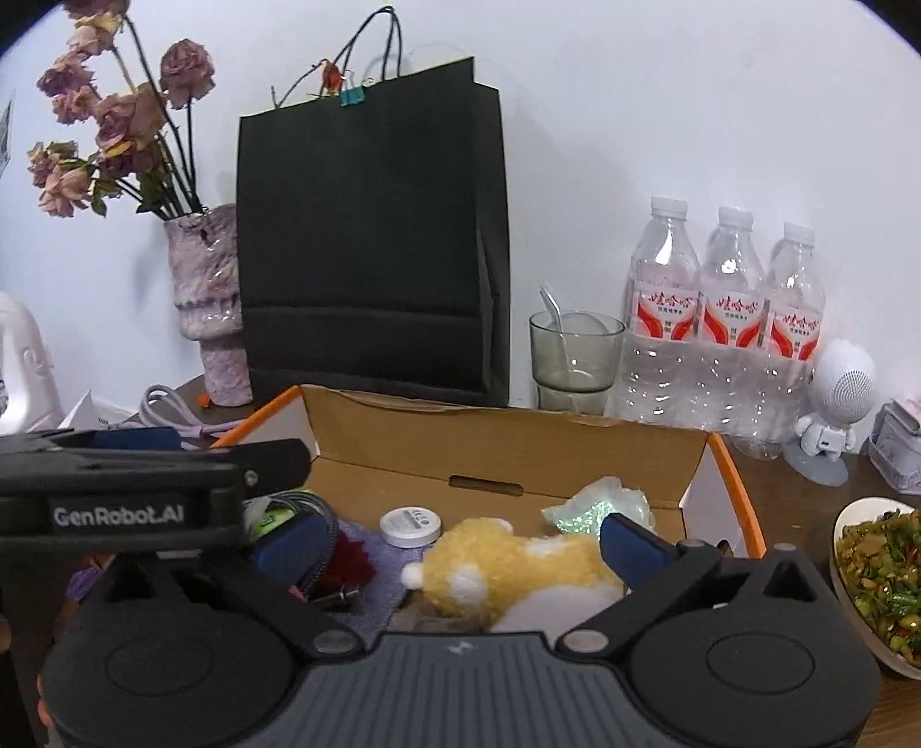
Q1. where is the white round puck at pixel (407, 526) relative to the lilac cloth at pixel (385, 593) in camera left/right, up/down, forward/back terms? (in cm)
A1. 1 cm right, 3 cm up, 5 cm forward

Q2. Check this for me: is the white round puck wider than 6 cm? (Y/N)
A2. N

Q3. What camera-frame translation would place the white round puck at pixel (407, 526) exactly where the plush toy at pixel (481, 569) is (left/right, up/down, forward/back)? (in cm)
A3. 4 cm right, 0 cm down, 8 cm back

